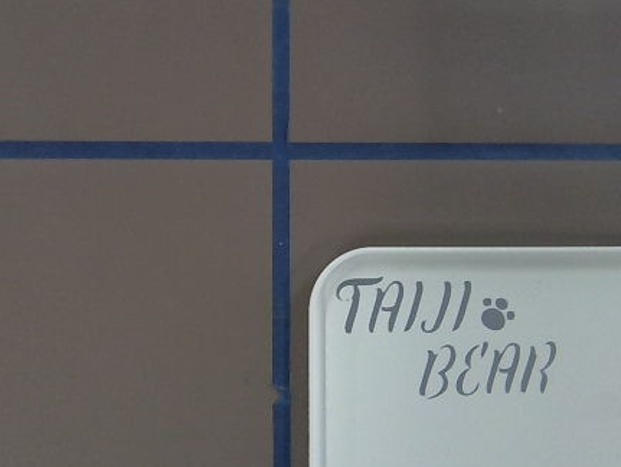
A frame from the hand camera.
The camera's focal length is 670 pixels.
The distance between the camera and the spot at pixel (468, 301) comes out to 39 centimeters.
In camera coordinates, the spot at pixel (604, 265) has a depth of 41 centimeters.
Measured from the camera, the spot at pixel (95, 121) is 36 centimeters away.
The distance between the lens and the spot at pixel (123, 90) is 36 centimeters.
